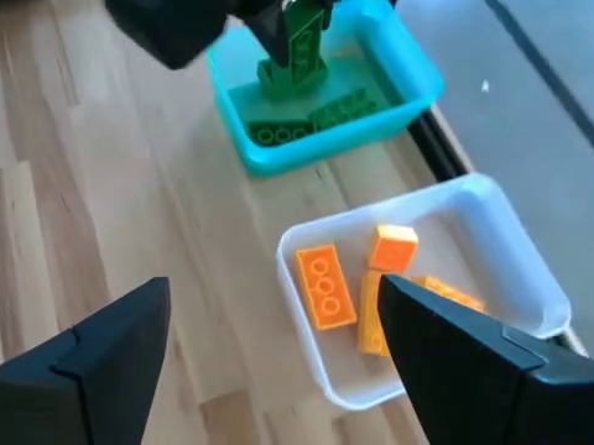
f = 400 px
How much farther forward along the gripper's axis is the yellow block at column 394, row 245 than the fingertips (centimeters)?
20.6
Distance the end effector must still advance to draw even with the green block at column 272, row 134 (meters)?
0.291
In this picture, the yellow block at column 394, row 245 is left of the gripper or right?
right
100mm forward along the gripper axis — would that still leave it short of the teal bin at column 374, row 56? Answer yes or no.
Yes.
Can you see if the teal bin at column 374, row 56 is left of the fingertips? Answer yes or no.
No.
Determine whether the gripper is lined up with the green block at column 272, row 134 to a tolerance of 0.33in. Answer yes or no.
No.
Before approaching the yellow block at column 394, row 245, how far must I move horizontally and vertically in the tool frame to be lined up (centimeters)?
11.5 to the right and 7.6 down
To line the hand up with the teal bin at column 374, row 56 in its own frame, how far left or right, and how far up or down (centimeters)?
13.0 to the right and 7.4 up
